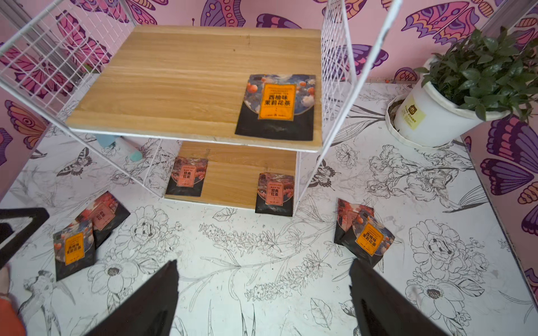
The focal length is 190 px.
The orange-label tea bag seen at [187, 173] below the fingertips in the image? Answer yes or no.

No

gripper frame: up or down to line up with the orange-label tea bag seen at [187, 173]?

Down

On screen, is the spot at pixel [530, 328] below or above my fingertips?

Below

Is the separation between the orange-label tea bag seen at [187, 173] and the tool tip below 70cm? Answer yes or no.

Yes

